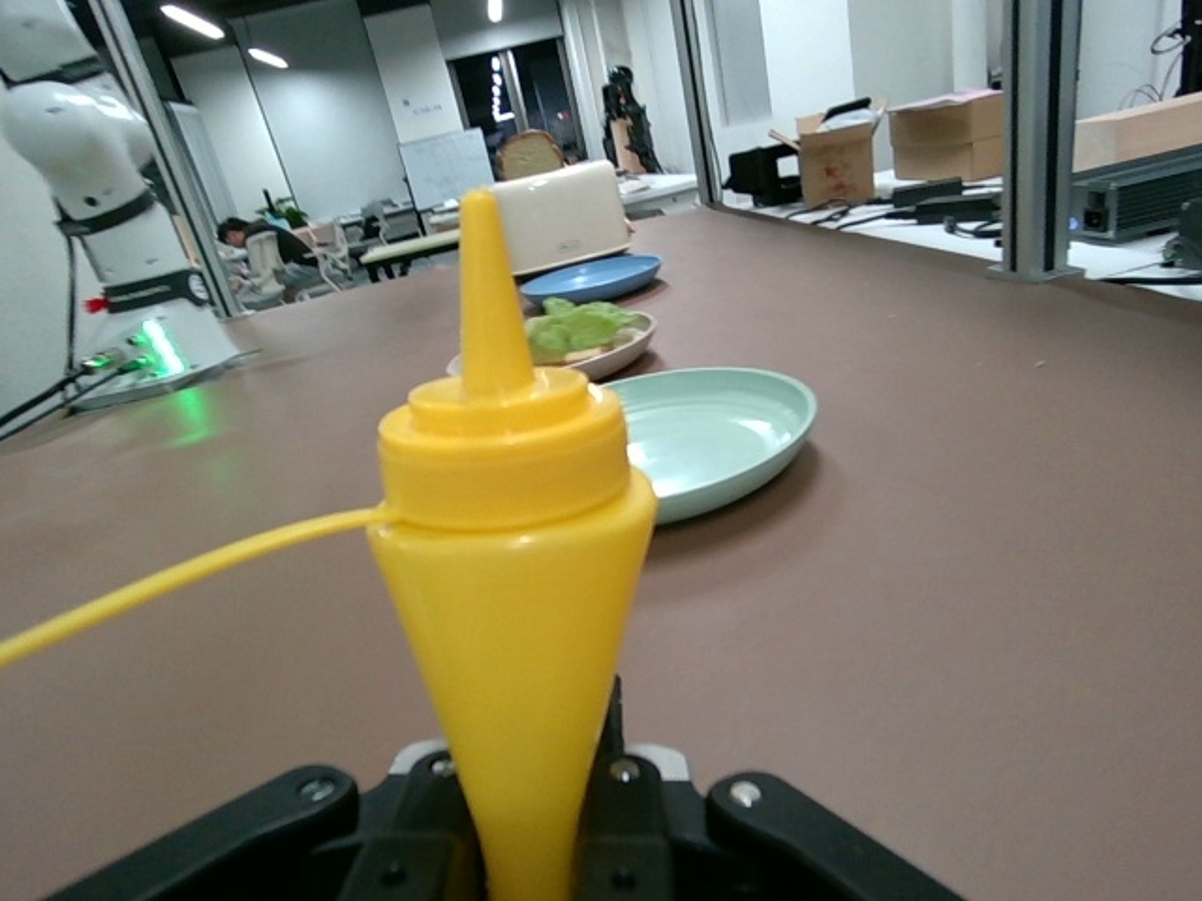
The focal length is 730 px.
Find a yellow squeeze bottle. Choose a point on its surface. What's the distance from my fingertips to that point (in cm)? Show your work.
Where the fingertips would meet: pixel (557, 718), depth: about 16.4 cm
Yellow squeeze bottle: pixel (511, 552), depth: about 9.1 cm
Forward = object depth - fingertip depth = 9.1 - 16.4 = -7.3 cm
Right of the fingertips: about -0.1 cm
Down from the fingertips: about -4.7 cm
Straight-line distance = sqrt(forward^2 + right^2 + down^2) = sqrt((-7.3)^2 + (-0.1)^2 + (-4.7)^2) = 8.7 cm
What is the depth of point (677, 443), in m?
0.452
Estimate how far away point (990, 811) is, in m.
0.194
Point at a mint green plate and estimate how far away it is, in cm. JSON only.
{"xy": [716, 432], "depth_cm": 45.3}
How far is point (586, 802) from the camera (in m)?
0.110
